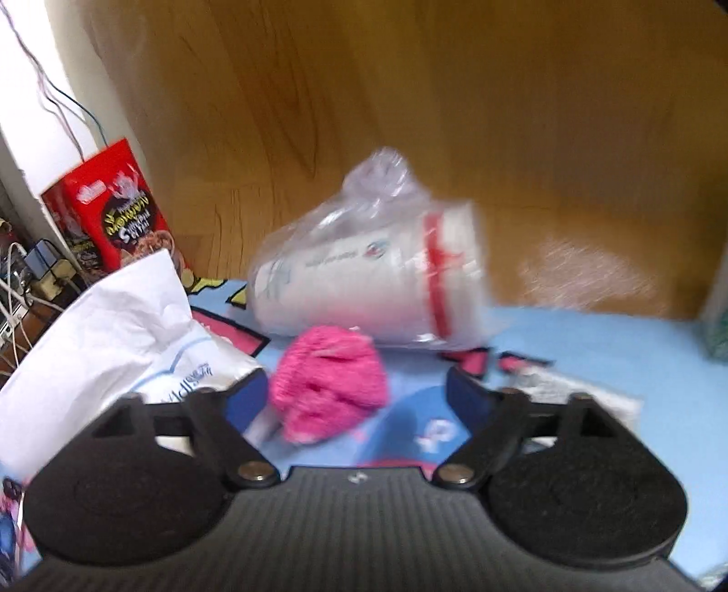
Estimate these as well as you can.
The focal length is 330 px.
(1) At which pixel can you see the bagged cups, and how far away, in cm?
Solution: 373,278, 19.9 cm
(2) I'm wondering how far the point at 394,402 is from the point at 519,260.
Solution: 15.6 cm.
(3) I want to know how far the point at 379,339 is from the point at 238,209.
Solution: 25.4 cm.
